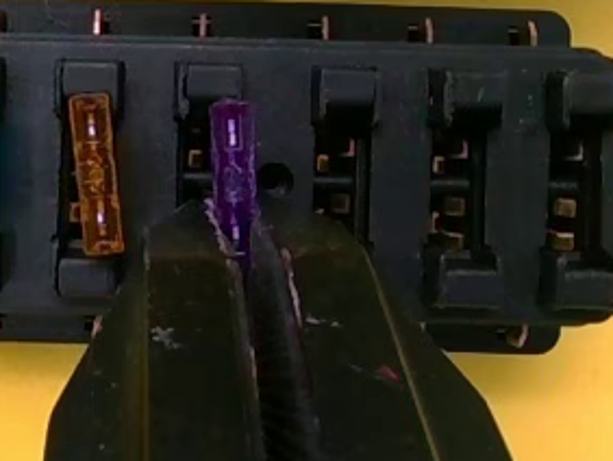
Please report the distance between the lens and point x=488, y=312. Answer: 12.0 cm
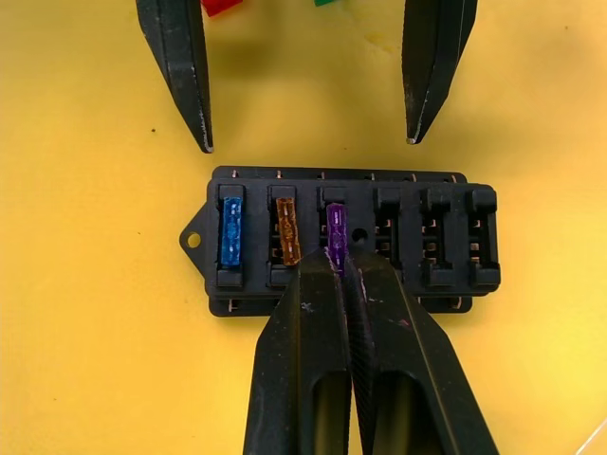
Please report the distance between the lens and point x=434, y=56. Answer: 11.1 cm
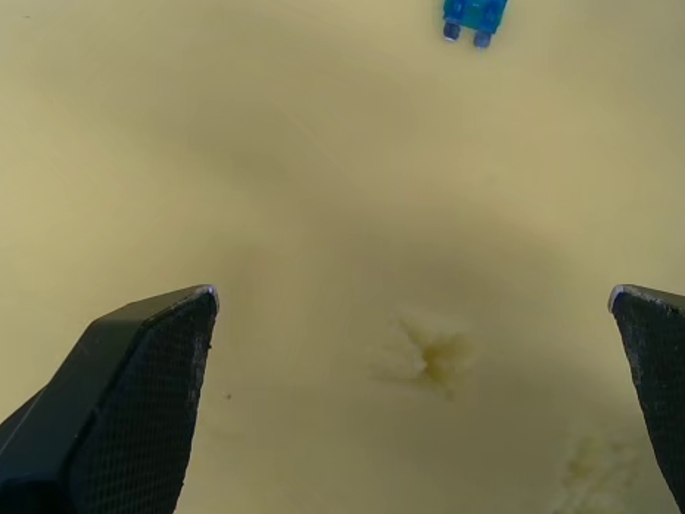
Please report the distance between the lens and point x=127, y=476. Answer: 6.8 cm
